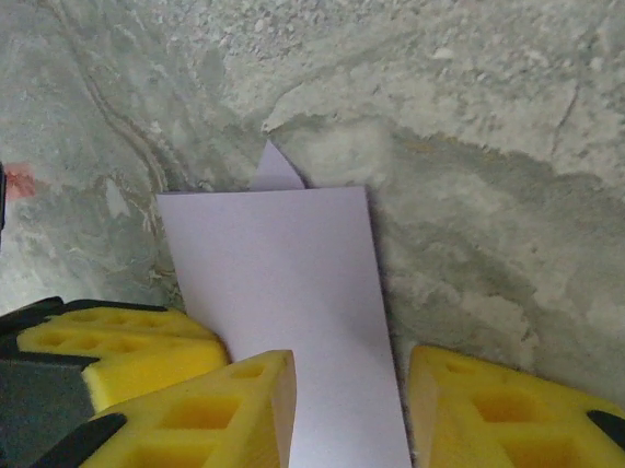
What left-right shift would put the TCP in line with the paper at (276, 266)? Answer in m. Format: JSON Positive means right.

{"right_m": -0.021}

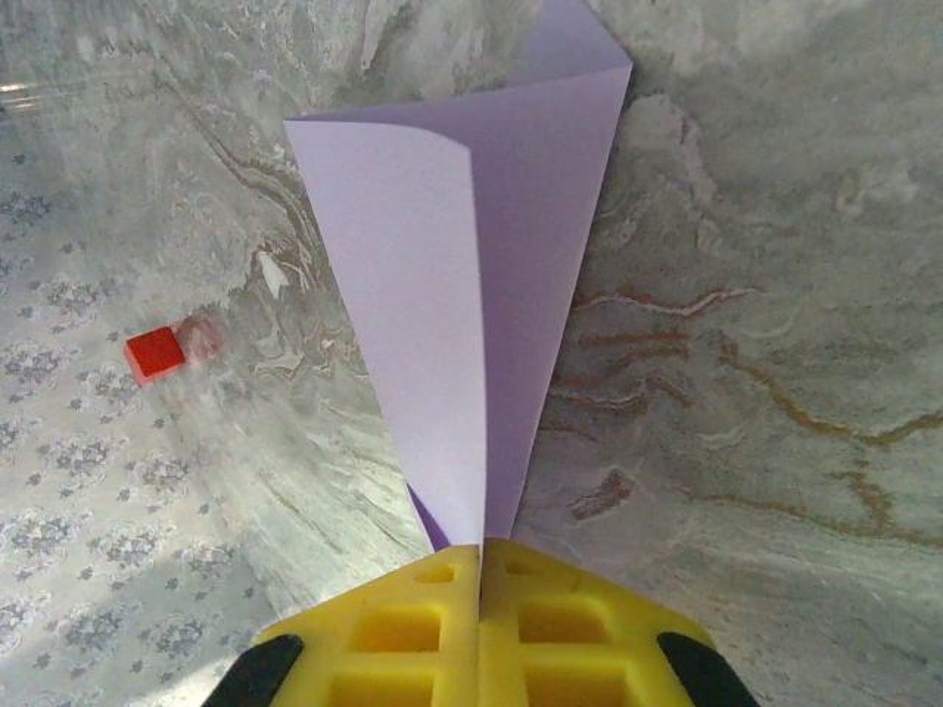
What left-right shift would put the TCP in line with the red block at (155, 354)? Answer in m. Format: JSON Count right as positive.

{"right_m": -0.230}

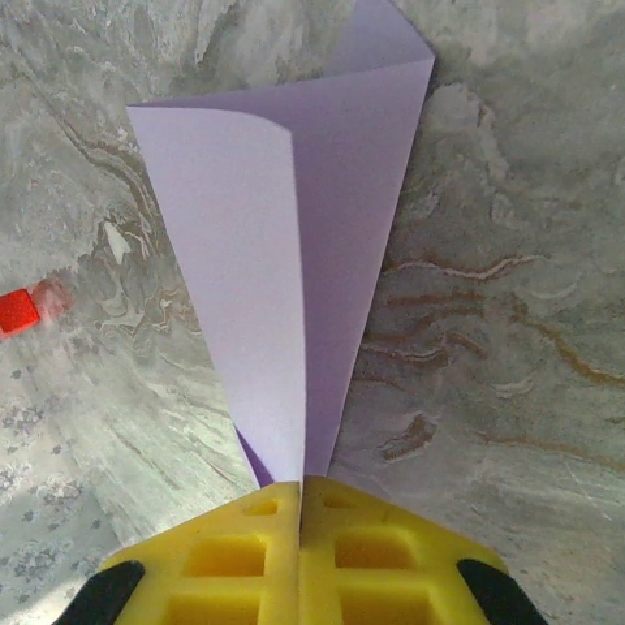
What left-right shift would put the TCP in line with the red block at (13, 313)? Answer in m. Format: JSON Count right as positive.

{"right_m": -0.230}

